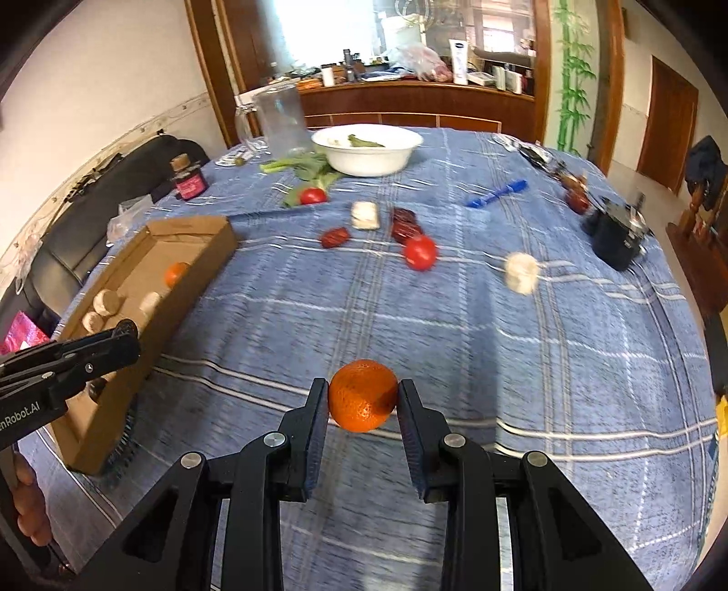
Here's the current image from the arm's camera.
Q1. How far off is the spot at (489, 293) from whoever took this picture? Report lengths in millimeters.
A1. 206 mm

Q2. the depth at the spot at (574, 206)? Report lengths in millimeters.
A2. 265 mm

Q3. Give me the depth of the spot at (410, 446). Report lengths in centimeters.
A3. 8.3 cm

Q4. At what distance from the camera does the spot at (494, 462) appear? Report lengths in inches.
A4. 2.6 in

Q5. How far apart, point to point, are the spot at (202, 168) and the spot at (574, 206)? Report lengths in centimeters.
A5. 73.2 cm

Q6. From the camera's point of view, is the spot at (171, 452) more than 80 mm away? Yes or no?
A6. yes

